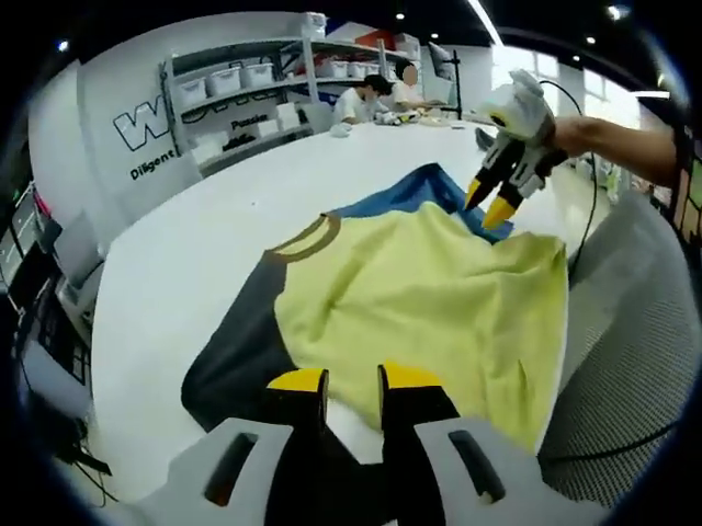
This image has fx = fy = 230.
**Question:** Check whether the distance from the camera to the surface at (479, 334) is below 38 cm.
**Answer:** yes

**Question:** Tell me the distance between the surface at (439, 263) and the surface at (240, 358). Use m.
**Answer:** about 0.242 m

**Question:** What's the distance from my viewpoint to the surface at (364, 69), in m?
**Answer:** about 2.493 m

